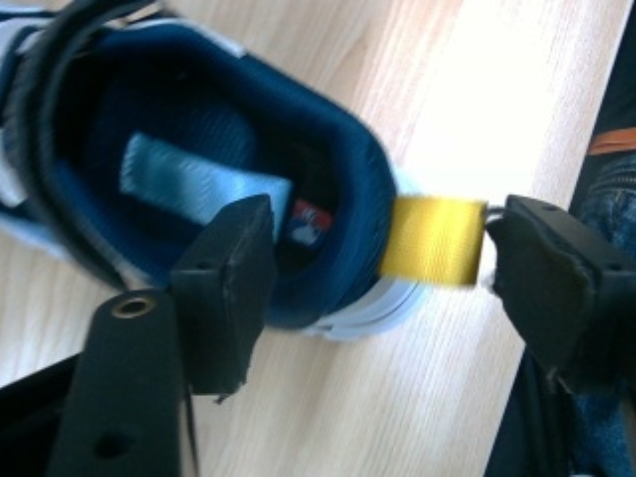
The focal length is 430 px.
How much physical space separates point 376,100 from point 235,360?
156 millimetres

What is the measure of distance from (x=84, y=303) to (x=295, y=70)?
0.140m

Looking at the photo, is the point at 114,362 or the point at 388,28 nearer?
the point at 114,362

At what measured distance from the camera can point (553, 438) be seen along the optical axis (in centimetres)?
24.2

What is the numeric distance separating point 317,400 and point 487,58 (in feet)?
0.594

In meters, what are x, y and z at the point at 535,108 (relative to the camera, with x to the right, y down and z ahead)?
(0.107, -0.064, 0.201)

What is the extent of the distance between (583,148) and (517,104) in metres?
0.039

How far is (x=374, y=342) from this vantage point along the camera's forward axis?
0.195m

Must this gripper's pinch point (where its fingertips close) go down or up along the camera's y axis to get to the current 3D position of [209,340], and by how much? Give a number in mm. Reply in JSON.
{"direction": "down", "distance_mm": 23}

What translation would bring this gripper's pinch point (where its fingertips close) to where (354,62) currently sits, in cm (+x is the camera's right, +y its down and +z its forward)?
(0.3, -7.9, 9.7)

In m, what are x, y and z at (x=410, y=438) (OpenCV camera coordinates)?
(0.042, 0.090, 0.192)

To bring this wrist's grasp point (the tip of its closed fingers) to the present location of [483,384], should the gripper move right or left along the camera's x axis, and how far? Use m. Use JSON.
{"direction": "right", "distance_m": 0.062}

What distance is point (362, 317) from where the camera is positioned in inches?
7.32

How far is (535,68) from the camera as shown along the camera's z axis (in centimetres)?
20.3

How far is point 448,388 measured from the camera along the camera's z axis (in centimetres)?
19.3

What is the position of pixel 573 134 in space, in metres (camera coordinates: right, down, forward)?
(0.125, -0.051, 0.200)

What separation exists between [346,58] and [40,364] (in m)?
0.193

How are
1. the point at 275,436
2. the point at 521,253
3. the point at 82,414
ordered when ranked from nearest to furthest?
1. the point at 82,414
2. the point at 521,253
3. the point at 275,436

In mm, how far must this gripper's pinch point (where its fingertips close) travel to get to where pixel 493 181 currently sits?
118

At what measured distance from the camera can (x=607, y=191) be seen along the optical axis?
25.0cm

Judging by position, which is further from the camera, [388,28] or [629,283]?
[388,28]

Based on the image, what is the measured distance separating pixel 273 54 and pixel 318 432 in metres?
0.174

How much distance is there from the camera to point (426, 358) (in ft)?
0.636

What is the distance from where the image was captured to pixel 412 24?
0.672 ft

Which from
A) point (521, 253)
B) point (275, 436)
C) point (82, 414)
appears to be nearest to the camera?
point (82, 414)

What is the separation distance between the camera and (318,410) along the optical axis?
193 mm

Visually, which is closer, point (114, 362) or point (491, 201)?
point (114, 362)
